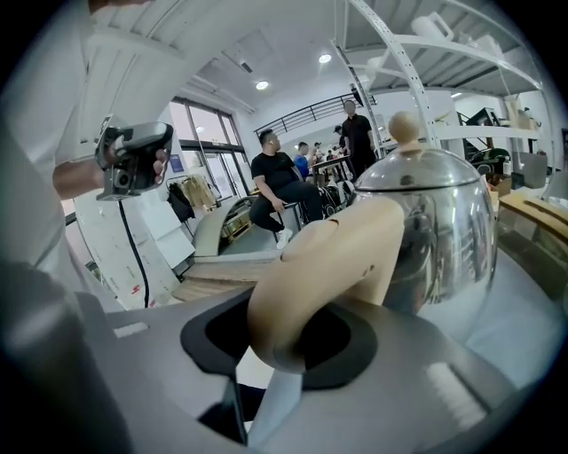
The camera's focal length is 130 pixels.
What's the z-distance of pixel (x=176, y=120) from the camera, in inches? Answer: 108.3 inches, roughly.
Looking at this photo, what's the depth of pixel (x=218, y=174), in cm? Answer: Roughly 424.5 centimetres.
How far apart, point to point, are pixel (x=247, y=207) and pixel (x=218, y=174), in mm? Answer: Approximately 2280 millimetres.
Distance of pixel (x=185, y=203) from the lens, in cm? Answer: The camera is 221.9 centimetres from pixel (x=185, y=203).
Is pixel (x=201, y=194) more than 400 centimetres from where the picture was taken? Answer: No.
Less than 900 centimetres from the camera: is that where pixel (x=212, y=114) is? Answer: Yes.
